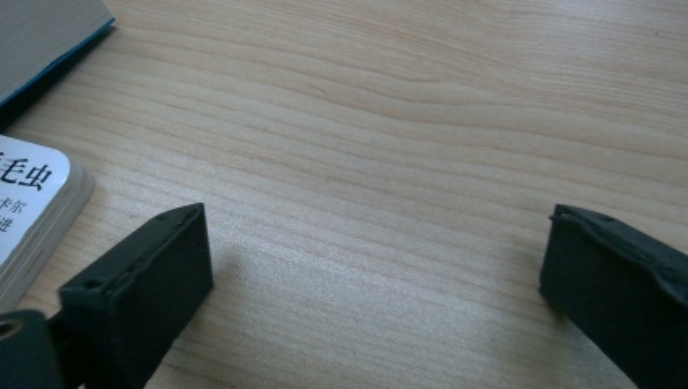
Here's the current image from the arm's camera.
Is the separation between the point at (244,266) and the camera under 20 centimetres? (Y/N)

Y.

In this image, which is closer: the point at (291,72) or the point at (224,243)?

The point at (224,243).

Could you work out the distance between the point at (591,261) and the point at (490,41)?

10 centimetres.

